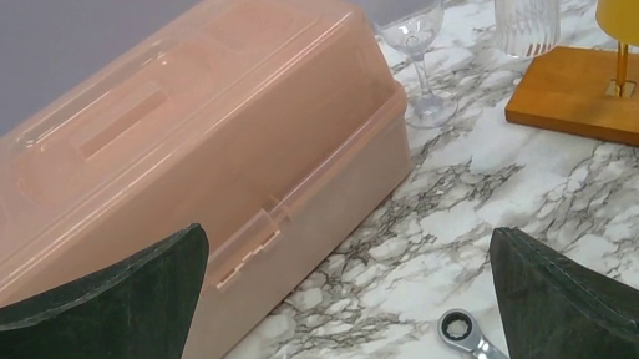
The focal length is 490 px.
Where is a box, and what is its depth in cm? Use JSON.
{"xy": [250, 124], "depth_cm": 37.1}
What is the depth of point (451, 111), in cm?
59.6
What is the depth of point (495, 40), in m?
0.660
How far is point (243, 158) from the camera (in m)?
0.377
